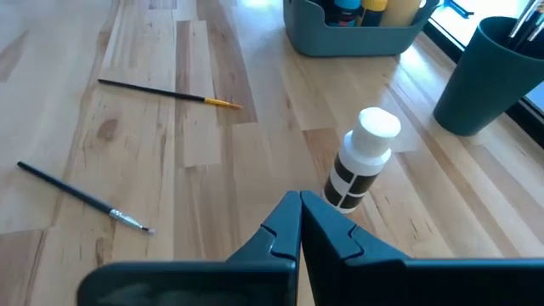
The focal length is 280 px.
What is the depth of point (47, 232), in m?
0.21
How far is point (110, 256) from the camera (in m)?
0.20
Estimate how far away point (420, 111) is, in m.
0.34
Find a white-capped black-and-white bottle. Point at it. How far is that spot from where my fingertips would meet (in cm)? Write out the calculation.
Where the fingertips would meet: at (304, 199), depth ≈ 10.9 cm
White-capped black-and-white bottle: at (362, 166), depth ≈ 18.8 cm
Ahead = object depth − fingertip depth = 18.8 − 10.9 = 7.9 cm
Right of the fingertips ≈ 4.7 cm
Down from the fingertips ≈ -0.9 cm
Total distance = √(ahead² + right² + down²) = √(7.9² + 4.7² + (-0.9)²) = 9.2 cm
